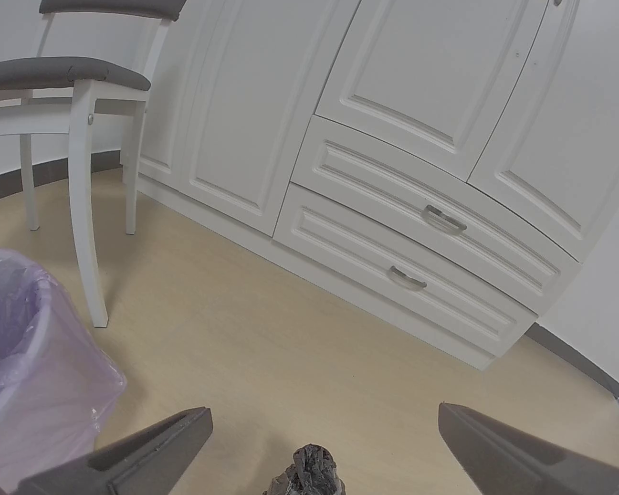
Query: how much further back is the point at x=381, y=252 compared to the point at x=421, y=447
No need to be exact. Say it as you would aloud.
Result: twenty-eight centimetres
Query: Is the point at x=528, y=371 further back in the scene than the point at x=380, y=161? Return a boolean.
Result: true
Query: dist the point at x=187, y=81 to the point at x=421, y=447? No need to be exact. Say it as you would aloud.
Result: one hundred fifteen centimetres
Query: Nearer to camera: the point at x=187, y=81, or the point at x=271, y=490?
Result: the point at x=271, y=490
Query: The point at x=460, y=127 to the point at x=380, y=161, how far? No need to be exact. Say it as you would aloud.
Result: twenty centimetres
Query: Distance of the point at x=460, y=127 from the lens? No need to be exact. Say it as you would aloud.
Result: forty-eight centimetres
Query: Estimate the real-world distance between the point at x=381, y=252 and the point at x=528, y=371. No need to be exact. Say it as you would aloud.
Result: eighty-seven centimetres
